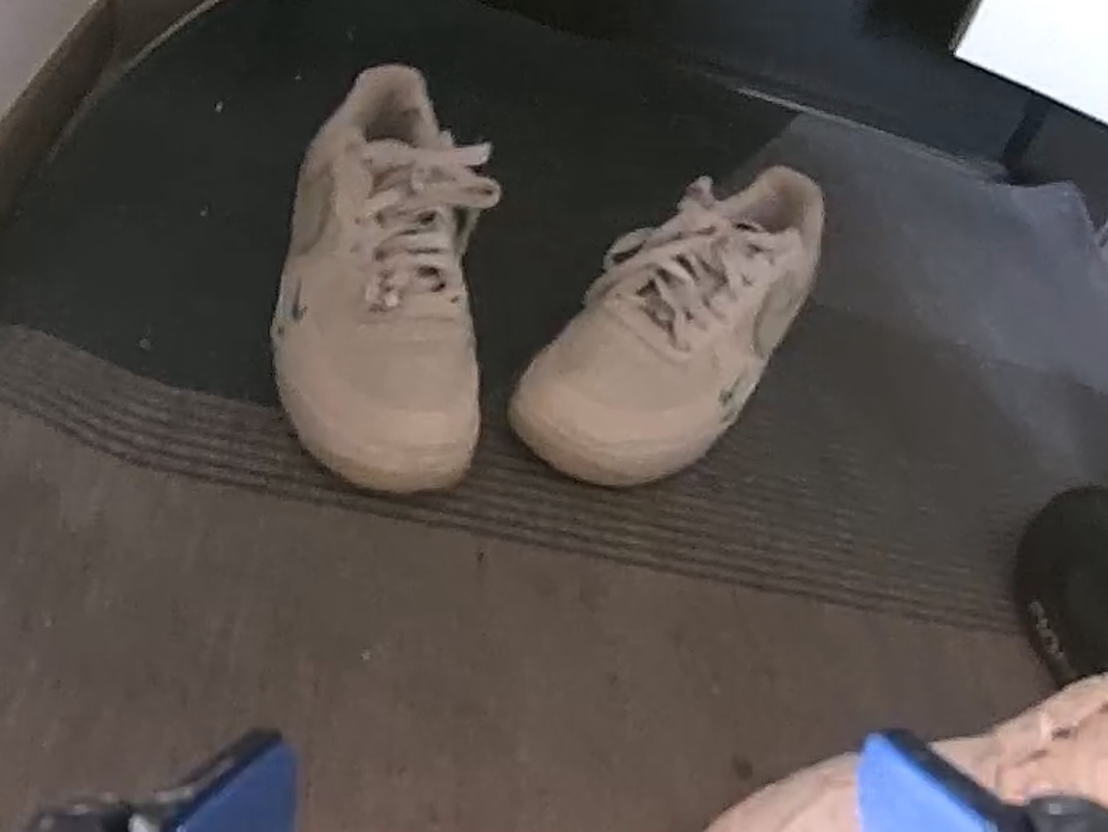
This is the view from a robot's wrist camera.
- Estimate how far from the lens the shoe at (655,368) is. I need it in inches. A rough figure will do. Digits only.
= 22
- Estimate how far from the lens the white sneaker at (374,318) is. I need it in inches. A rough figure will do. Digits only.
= 20
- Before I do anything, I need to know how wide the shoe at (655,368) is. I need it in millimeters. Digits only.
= 111
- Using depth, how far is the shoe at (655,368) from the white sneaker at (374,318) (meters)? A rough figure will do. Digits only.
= 0.15
